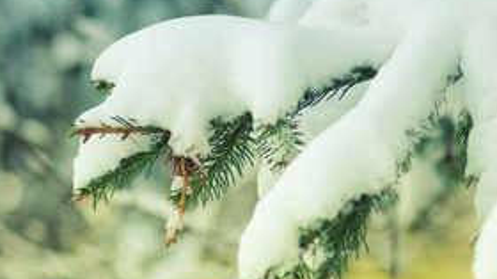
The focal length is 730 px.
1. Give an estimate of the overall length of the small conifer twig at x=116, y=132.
around 61 millimetres
